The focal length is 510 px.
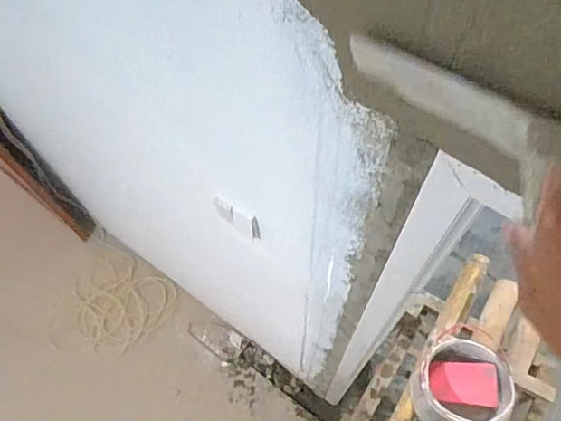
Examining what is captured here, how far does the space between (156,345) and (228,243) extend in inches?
21.19

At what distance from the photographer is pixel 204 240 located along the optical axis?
2183 millimetres

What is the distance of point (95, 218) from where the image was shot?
2194mm

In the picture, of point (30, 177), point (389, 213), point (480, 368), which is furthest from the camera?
point (30, 177)

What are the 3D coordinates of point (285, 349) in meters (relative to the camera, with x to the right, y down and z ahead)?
(0.020, 0.592, 2.165)

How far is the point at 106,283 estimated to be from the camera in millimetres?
2214

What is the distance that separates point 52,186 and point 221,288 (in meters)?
0.816

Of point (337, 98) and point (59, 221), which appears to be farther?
point (59, 221)

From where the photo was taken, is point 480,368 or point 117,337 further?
point 117,337

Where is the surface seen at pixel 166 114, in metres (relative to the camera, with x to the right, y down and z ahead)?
(-0.446, -0.375, 1.989)

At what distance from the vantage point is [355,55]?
379mm

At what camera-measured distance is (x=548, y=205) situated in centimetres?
29.3

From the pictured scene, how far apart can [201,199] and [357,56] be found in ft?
5.840

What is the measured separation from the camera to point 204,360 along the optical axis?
7.014 feet

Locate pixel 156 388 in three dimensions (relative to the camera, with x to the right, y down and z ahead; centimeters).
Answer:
(-52.8, 75.5, 213.4)

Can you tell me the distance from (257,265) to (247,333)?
306 millimetres

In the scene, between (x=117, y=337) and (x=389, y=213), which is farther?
(x=117, y=337)

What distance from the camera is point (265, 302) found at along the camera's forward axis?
85.60 inches

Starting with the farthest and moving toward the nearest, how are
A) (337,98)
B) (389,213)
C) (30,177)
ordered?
(30,177) → (389,213) → (337,98)

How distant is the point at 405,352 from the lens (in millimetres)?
1391

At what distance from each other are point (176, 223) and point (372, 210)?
1.706m

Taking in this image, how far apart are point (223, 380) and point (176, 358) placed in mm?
225

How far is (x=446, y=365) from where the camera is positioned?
112.9 cm
